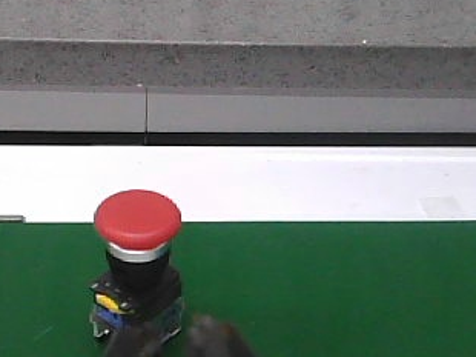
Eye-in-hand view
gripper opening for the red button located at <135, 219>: 3.8 centimetres
